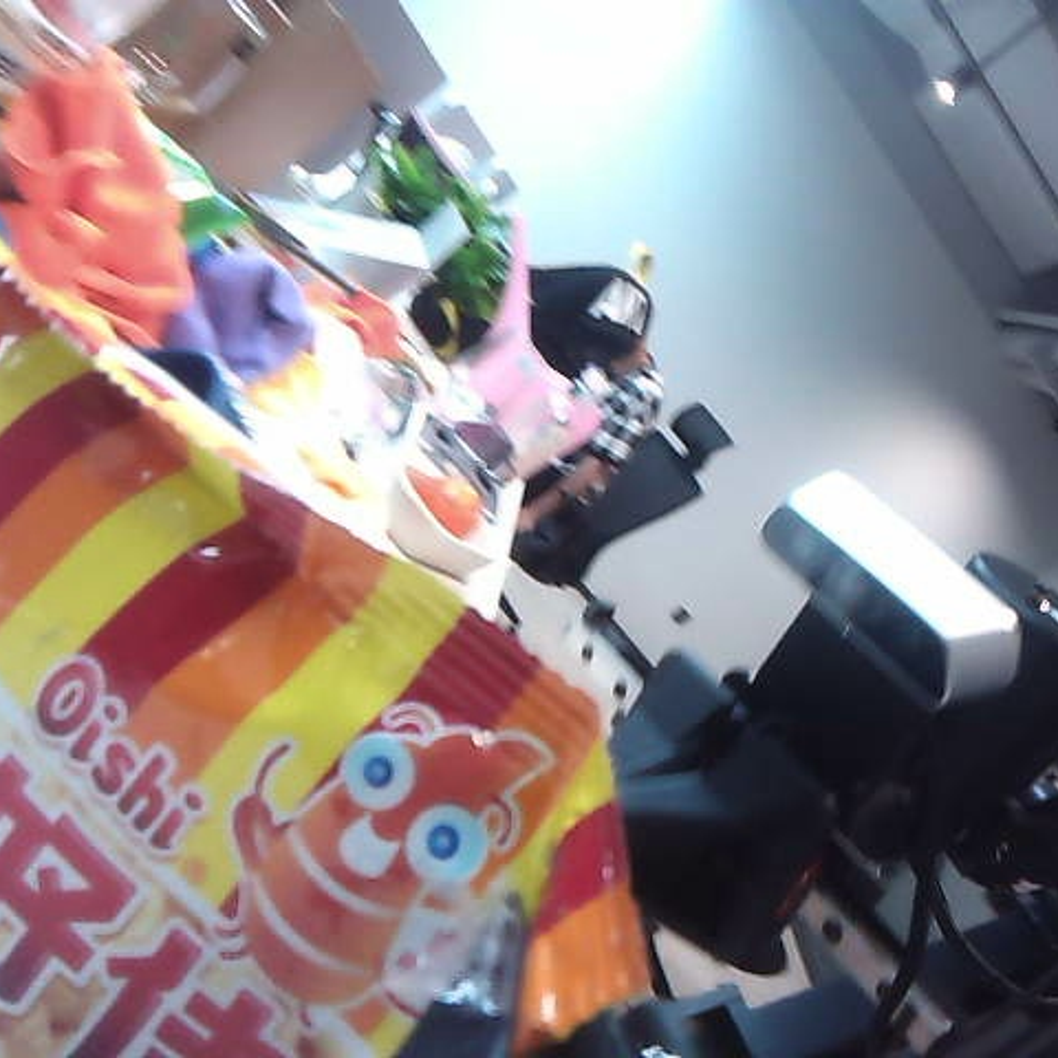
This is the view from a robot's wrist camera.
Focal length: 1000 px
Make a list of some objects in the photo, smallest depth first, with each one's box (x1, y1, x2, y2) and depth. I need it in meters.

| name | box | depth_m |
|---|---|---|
| orange cloth | [0, 51, 194, 346] | 0.688 |
| purple cloth | [163, 249, 315, 384] | 0.833 |
| white bowl | [388, 472, 496, 580] | 0.984 |
| cardboard box | [119, 0, 379, 190] | 1.123 |
| orange cloth | [304, 282, 406, 359] | 1.152 |
| pink plastic object | [467, 218, 602, 476] | 1.390 |
| green potted plant | [375, 143, 509, 357] | 1.434 |
| black office chair | [511, 403, 732, 597] | 3.586 |

